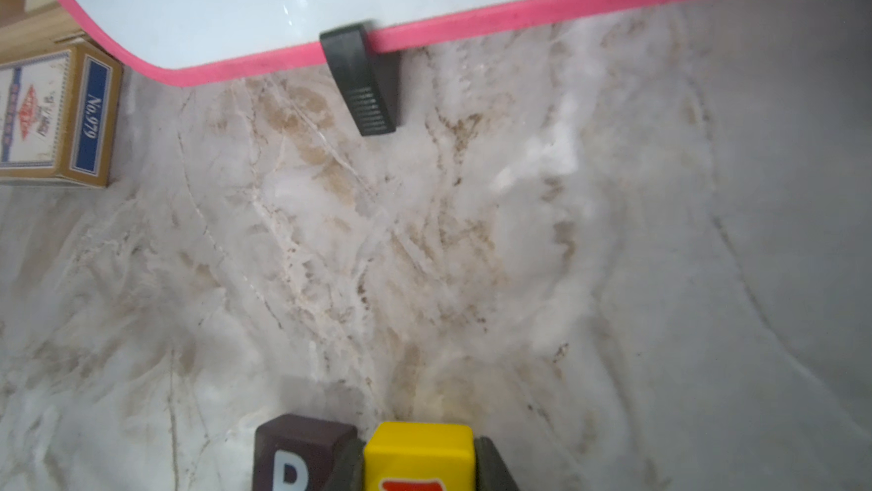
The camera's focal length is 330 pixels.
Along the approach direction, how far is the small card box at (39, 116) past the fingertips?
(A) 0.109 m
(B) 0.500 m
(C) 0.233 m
A
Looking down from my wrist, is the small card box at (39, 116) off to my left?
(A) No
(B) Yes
B
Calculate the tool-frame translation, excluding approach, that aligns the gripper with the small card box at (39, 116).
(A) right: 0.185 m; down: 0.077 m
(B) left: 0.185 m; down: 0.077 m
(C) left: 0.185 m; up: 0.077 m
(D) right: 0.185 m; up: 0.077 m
C
